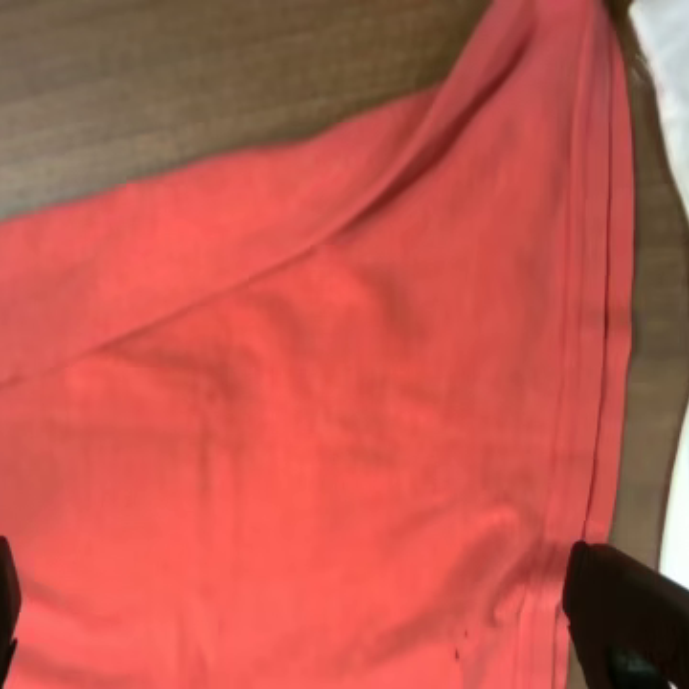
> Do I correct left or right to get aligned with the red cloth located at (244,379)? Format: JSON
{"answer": "left"}
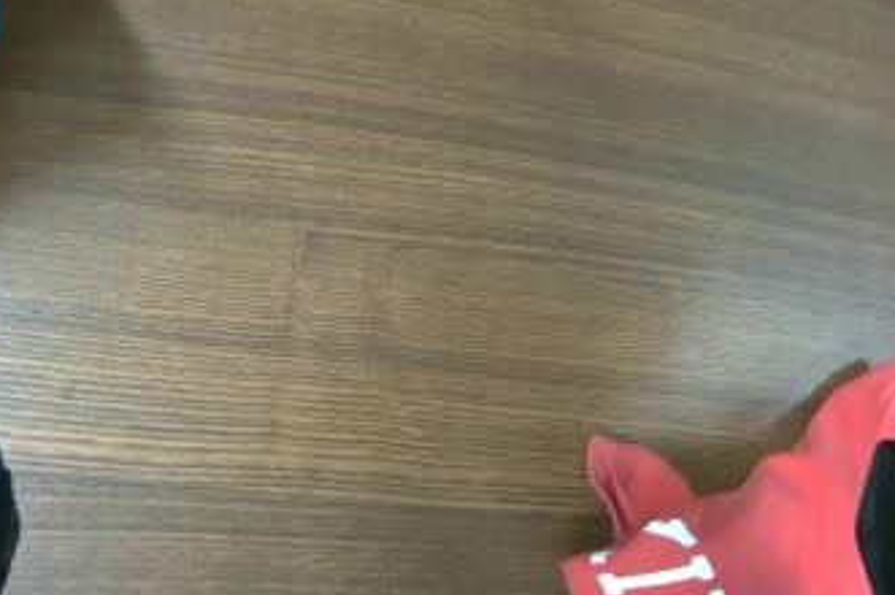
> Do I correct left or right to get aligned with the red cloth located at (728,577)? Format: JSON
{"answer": "right"}
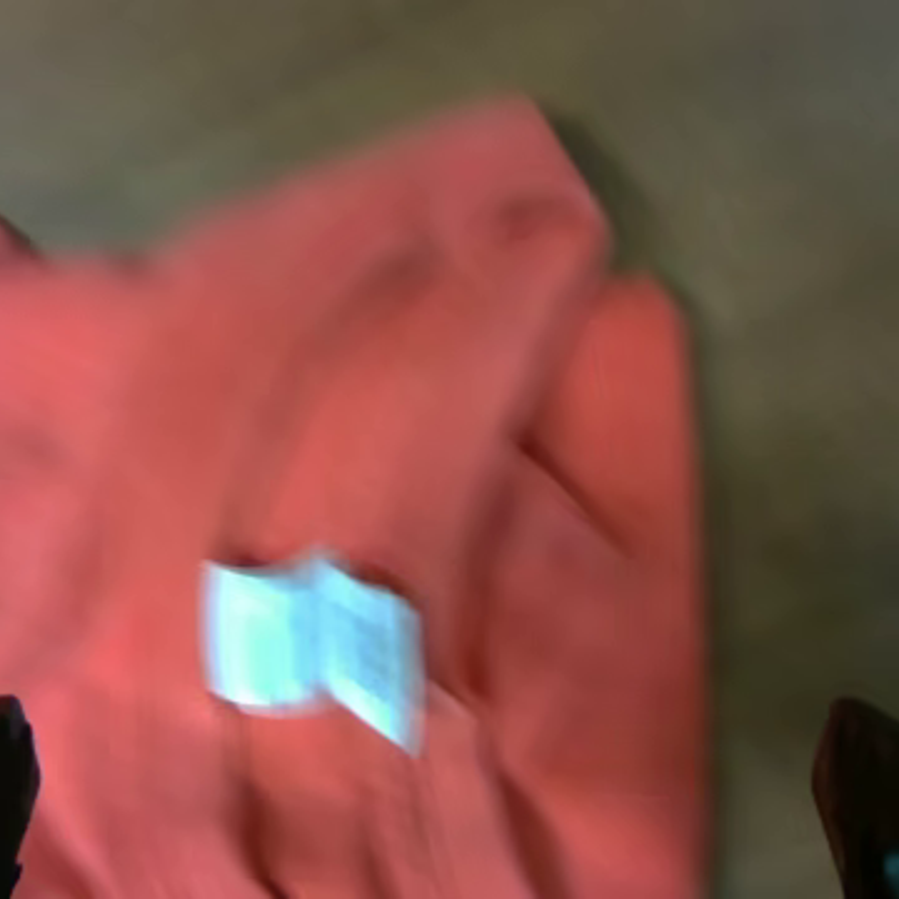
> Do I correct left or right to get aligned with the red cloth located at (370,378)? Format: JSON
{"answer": "left"}
